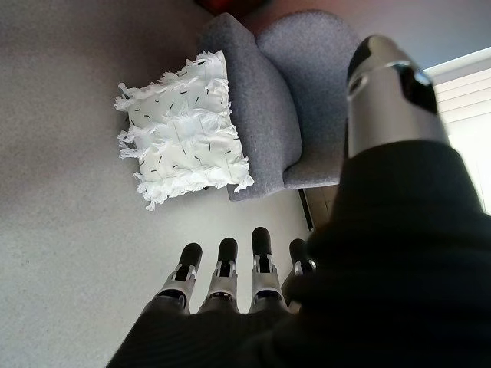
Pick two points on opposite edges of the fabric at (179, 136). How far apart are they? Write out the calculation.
True size ≈ 38.9 cm
Endpoints: (164, 73), (192, 191)
Size in the image = √((192 - 164)² + (191 - 73)²) = 121 px
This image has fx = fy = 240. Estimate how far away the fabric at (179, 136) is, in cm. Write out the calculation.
Depth = focal length × true size / size in the image = 240 × 38.9 / 121 = 77.2 cm
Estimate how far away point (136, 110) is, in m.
0.769
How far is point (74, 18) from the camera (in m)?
0.753
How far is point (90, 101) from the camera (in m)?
0.741
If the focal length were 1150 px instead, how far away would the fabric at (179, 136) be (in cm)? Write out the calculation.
Depth = focal length × true size / size in the image = 1150 × 38.9 / 121 = 369.7 cm
